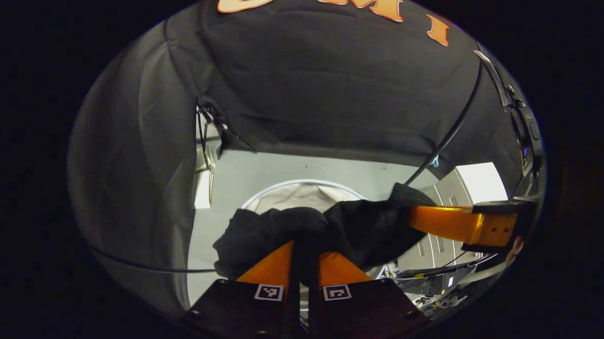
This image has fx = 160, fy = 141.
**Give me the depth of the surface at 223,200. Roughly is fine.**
Roughly 791 mm from the viewpoint.

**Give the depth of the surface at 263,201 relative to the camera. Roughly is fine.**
Approximately 404 mm.

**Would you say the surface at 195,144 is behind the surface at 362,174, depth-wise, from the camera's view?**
no

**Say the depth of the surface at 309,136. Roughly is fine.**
It's roughly 960 mm from the lens.

